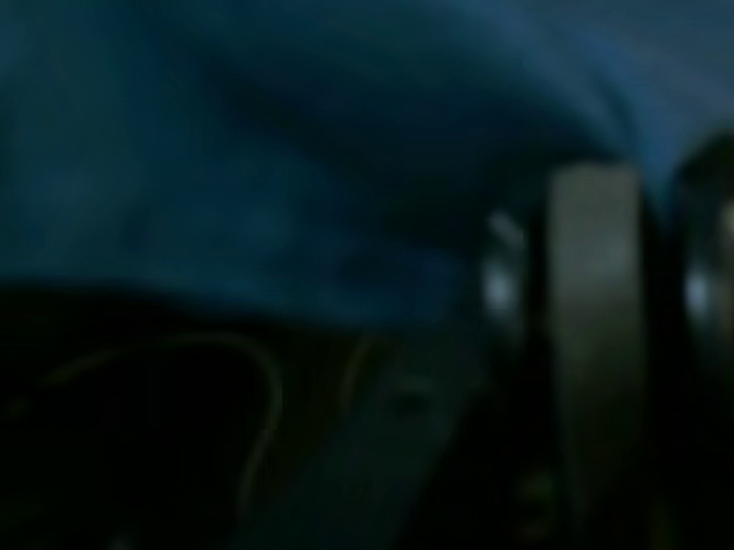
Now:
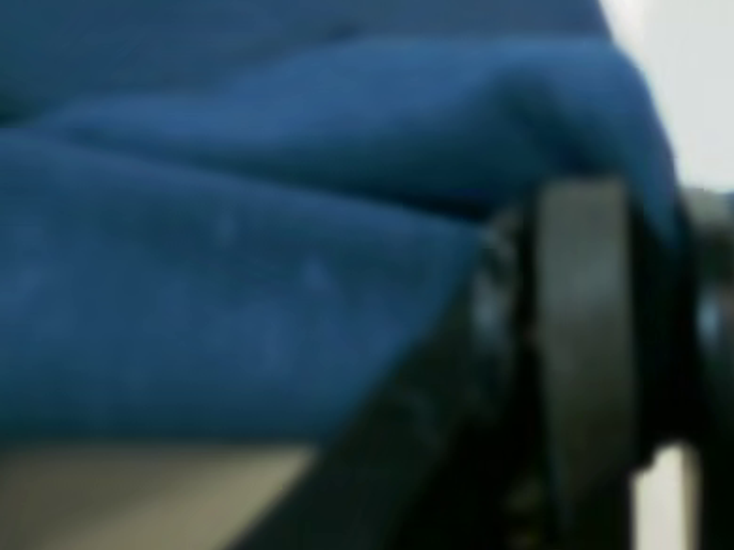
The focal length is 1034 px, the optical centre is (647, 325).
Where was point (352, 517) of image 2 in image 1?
on the gripper
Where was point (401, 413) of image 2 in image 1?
on the gripper
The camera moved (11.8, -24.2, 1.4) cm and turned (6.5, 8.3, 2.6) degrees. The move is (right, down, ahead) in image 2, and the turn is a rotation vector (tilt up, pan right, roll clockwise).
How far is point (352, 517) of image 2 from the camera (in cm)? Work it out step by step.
Match in image 1: it moves with the camera, so can't triangulate
Depth by eye ≈ 7.2 cm
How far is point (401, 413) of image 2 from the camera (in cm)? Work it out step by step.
Match in image 1: it moves with the camera, so can't triangulate
Depth by eye ≈ 8.4 cm
